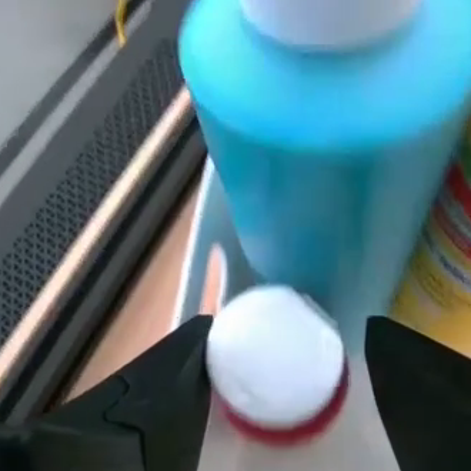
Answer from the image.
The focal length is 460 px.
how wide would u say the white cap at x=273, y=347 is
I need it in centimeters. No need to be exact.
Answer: 3 cm
